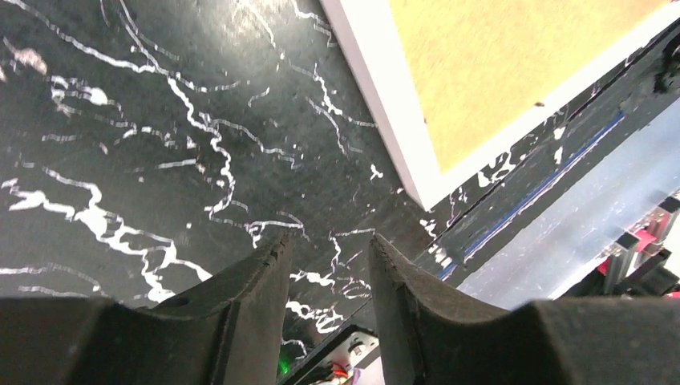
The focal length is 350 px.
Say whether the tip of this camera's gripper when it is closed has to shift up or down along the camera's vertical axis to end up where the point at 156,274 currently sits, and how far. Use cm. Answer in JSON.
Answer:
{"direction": "down", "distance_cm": 2.9}

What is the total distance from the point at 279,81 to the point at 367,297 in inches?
9.48

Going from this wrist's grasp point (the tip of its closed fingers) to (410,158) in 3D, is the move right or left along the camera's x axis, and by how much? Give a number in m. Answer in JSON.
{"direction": "right", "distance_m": 0.050}

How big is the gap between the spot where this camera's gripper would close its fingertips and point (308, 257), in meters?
0.118

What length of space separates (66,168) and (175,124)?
0.161 ft

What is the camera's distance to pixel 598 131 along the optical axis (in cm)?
36.6

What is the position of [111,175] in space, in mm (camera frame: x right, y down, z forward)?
(-103, -10, 159)

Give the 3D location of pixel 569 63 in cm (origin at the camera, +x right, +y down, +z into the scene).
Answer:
(16.4, -9.2, 23.8)

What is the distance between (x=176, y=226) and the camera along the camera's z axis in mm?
192

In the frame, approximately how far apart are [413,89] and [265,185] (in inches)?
3.90

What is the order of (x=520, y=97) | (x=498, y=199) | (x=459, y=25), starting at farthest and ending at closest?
(x=498, y=199)
(x=520, y=97)
(x=459, y=25)

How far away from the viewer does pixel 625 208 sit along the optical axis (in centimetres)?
59.2

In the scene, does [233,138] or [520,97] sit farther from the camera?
[520,97]

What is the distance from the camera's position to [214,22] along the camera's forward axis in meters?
0.142

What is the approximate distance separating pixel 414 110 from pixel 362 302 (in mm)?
215

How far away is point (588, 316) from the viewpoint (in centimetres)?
3.2

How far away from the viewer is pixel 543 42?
213 mm

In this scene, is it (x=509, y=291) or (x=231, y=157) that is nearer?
(x=231, y=157)

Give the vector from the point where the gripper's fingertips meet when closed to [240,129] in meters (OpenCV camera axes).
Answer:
(-0.045, -0.051, 0.026)

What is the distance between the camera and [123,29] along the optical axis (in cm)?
13.0

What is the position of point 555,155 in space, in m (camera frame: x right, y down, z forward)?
(0.227, -0.042, 0.352)

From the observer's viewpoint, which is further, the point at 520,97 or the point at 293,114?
the point at 520,97

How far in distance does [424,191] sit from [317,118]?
9.6cm

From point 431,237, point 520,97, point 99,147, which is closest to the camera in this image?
point 99,147

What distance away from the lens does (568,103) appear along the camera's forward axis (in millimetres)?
309

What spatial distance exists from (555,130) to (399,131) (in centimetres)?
21.4

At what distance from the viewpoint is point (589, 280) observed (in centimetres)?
85.9
